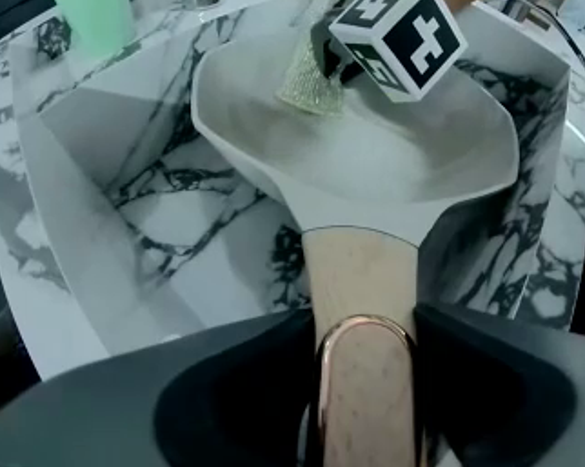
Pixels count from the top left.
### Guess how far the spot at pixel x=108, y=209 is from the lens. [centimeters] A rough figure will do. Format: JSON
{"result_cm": 29}

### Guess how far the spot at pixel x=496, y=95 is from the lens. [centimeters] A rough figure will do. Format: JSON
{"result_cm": 25}

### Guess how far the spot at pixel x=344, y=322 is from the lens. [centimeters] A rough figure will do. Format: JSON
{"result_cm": 10}

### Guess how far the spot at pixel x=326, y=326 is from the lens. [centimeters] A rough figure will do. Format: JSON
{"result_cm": 10}

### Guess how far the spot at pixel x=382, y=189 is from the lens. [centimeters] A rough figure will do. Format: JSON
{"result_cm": 28}

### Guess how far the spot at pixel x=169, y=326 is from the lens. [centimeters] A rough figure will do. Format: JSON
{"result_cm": 25}

